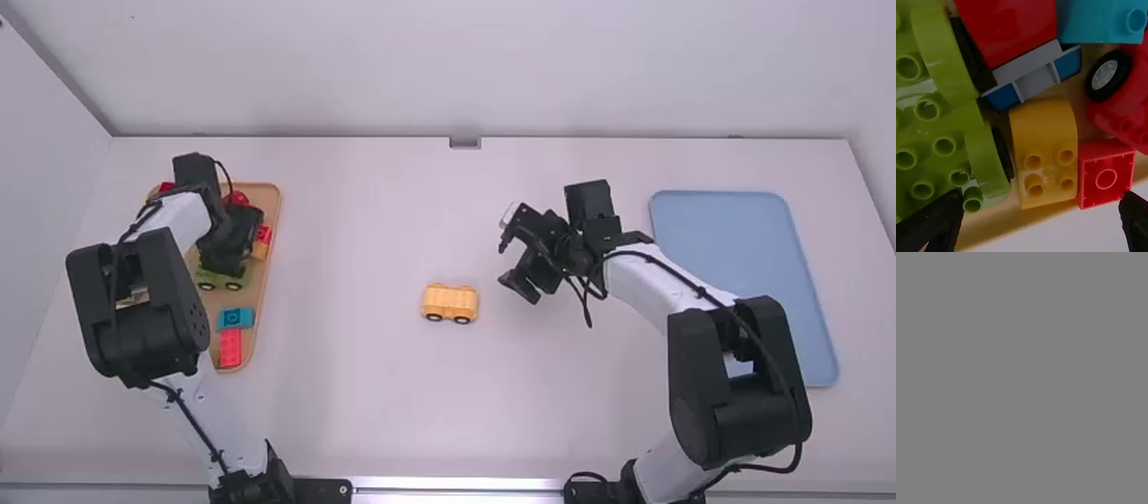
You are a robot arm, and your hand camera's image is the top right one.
Q1. How far does the camera sit from the yellow block near 1044,152?
a) 0.10 m b) 0.05 m
A1. a

Q2. Do you think the spot at pixel 1101,40 or the small red block near 1106,175 is closer to the camera?
a) the spot at pixel 1101,40 b) the small red block near 1106,175
A2. a

Q3. Could you estimate how far the spot at pixel 1008,87 is from the camera?
a) 0.06 m b) 0.04 m c) 0.09 m
A3. c

Q4. What's the distance from my viewpoint to the spot at pixel 900,165?
a) 0.05 m b) 0.01 m c) 0.03 m d) 0.09 m
A4. d

